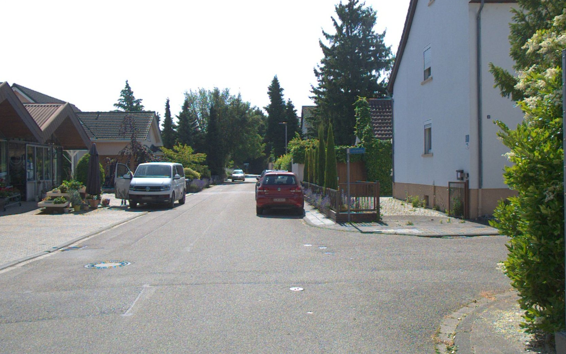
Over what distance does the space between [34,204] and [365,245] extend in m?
17.7

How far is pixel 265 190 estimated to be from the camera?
63.9 ft

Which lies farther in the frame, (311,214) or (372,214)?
(311,214)

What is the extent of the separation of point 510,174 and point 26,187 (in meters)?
24.7

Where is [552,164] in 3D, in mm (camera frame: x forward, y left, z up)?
(4649, -2269, 98)

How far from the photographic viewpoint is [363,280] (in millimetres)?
7755

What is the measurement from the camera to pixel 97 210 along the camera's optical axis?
74.7 ft

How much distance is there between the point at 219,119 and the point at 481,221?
54.8 metres

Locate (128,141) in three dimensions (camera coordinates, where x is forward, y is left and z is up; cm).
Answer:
(4570, 1289, 279)

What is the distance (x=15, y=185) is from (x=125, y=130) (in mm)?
13513

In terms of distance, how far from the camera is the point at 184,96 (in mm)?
69698

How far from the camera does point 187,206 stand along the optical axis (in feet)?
80.5

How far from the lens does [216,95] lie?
221ft

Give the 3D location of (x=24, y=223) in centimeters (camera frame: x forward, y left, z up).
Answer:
(1752, 827, -143)

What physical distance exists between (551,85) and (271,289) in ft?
13.6

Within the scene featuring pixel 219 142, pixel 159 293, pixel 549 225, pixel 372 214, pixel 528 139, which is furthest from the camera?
pixel 219 142

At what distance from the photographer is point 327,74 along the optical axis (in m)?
59.8

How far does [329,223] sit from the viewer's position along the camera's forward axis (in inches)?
645

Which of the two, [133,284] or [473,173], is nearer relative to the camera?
[133,284]

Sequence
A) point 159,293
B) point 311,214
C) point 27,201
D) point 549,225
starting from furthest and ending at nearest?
point 27,201 → point 311,214 → point 159,293 → point 549,225

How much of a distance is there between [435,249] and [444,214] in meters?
7.37

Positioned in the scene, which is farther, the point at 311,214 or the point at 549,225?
the point at 311,214

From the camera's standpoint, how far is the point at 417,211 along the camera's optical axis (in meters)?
19.5
